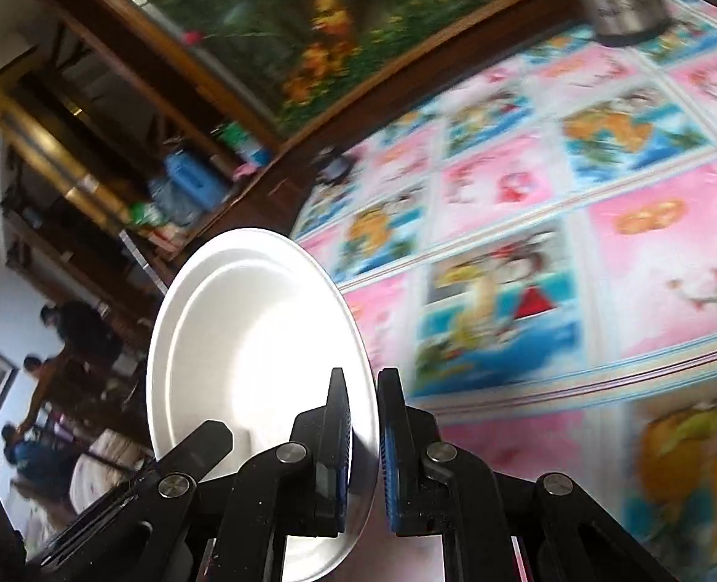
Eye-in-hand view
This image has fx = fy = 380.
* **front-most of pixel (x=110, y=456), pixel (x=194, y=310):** pixel (x=194, y=310)
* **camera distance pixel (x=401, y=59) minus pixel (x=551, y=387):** 909 mm
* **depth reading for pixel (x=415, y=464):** 75 mm
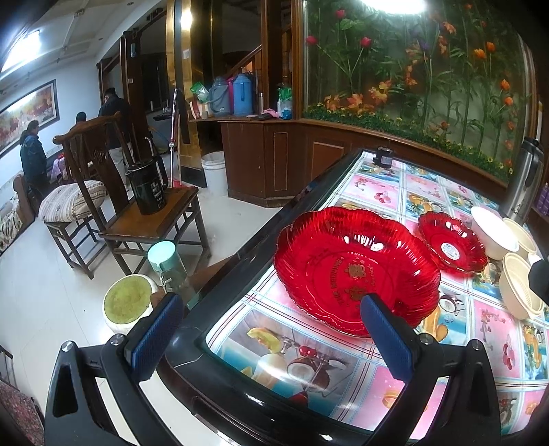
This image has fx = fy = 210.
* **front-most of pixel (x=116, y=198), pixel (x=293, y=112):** pixel (x=116, y=198)
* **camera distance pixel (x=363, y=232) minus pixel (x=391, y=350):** 225 mm
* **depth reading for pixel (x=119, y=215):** 849 mm
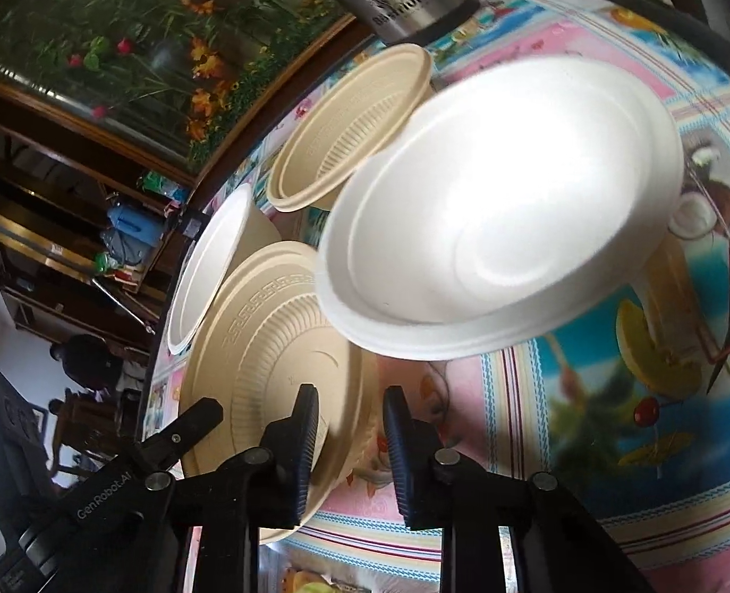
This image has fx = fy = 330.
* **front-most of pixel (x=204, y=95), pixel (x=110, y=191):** pixel (x=204, y=95)
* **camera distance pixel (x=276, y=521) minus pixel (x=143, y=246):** -1510 mm
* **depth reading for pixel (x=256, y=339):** 189 mm
